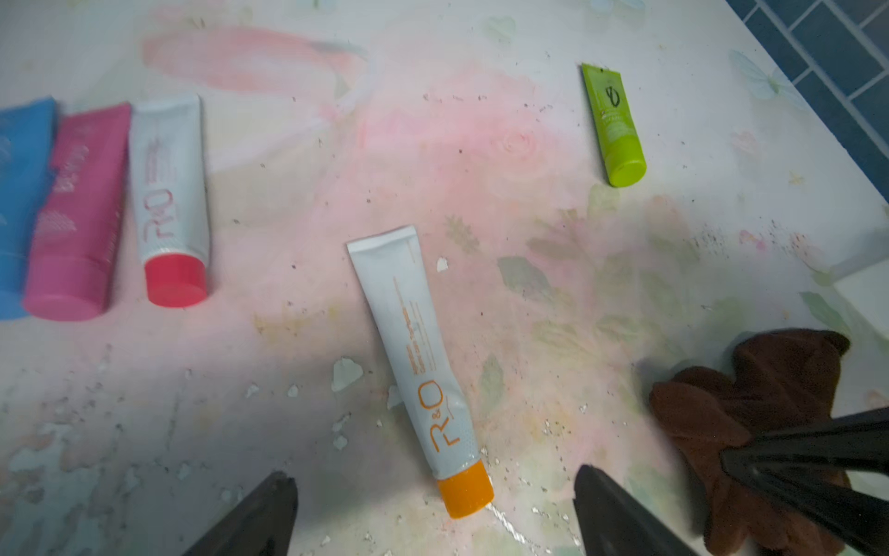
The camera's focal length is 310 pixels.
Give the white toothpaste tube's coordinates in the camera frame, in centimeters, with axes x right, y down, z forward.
(-1.2, 3.9, 20.5)

